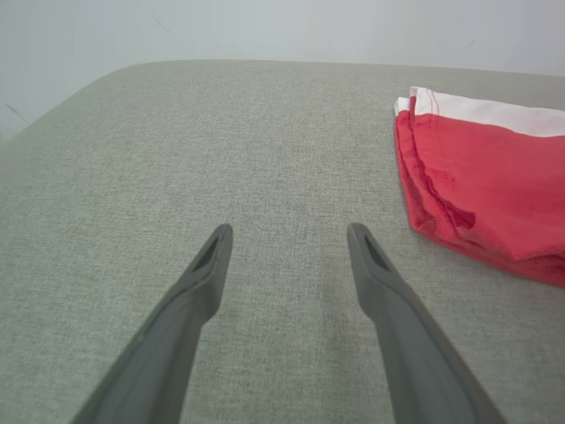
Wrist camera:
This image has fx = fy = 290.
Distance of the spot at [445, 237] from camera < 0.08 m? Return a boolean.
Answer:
false
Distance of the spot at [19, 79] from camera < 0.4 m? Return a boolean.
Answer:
false
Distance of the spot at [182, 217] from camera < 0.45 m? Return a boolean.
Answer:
true
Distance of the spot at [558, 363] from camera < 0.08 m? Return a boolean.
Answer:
false
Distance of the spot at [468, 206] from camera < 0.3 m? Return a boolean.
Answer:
true
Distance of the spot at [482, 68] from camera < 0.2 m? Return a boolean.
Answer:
false
